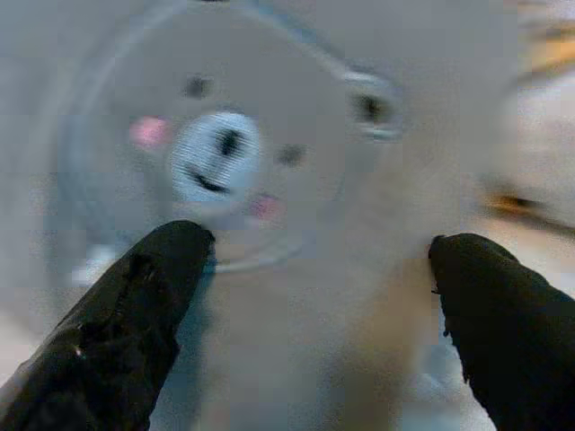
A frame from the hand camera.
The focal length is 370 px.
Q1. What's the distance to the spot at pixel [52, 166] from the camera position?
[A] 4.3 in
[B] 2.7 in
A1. A

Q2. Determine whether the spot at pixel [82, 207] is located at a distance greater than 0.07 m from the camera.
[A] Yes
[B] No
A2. A

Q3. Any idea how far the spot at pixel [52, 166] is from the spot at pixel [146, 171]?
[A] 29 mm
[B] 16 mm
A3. A

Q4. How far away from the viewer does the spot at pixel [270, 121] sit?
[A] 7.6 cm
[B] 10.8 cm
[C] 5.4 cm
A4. B

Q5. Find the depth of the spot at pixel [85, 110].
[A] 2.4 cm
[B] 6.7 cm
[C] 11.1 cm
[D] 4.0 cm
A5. C

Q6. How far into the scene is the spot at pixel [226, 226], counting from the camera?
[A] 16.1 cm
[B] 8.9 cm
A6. B

